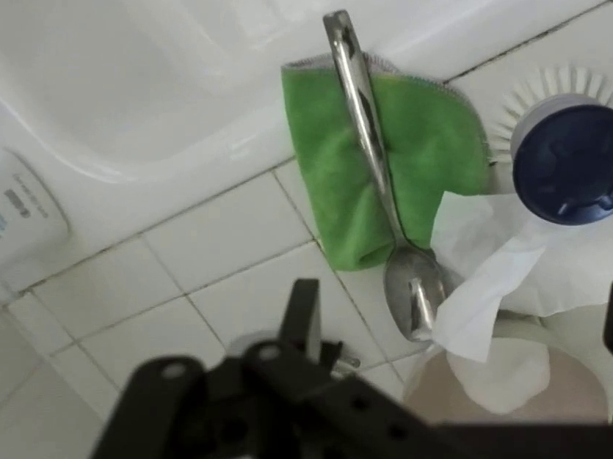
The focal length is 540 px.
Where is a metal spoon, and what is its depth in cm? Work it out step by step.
Location: (415, 292)
Edge pixels: (360, 47), (426, 340)
Span in the image = sqrt((426 - 360)**2 + (340 - 47)**2) = 300 px
Real span ~ 17.8 cm
Depth = focal length * real span / span in the image = 540 * 17.8 / 300 = 32.0 cm
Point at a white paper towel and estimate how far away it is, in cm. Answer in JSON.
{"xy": [561, 255], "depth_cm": 31.7}
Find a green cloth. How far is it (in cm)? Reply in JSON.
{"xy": [431, 127], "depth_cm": 30.5}
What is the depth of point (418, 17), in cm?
29.4
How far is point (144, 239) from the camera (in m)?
0.370
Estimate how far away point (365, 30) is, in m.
0.304
